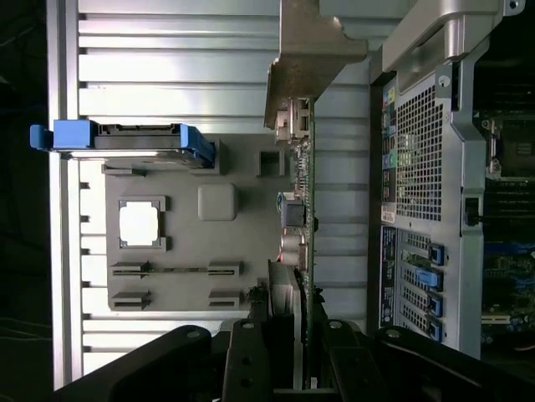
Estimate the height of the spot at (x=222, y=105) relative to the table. 0.0 inches
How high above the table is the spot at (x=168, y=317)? 0.0 inches
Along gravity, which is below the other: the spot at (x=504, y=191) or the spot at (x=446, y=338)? the spot at (x=504, y=191)
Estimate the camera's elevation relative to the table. 15.6 inches
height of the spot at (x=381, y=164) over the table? 0.6 inches
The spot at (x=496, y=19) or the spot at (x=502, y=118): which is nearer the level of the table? the spot at (x=502, y=118)
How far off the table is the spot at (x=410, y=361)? 12.0 inches
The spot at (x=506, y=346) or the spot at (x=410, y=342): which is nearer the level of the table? the spot at (x=506, y=346)
